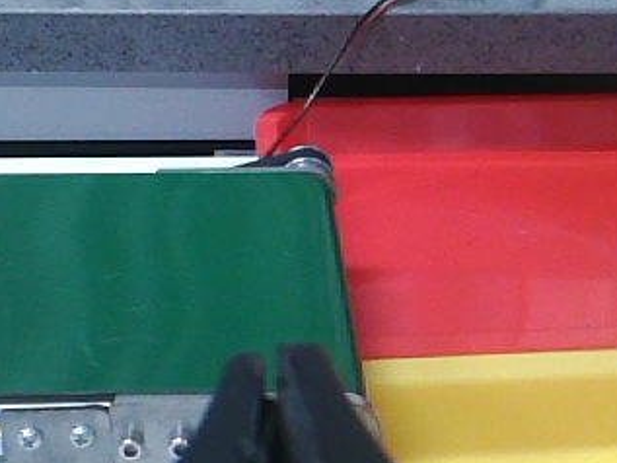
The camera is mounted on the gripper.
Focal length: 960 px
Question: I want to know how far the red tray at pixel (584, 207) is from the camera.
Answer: The red tray at pixel (584, 207) sits about 547 mm away.

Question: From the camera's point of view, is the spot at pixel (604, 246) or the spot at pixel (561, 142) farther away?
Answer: the spot at pixel (561, 142)

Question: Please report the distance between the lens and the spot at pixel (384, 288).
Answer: Its depth is about 468 mm.

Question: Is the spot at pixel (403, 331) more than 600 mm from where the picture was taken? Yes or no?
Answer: No

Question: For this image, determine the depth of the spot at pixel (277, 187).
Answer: Around 409 mm.

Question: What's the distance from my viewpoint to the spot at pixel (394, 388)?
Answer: Around 362 mm.

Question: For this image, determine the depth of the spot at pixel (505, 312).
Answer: I'd say 455 mm.

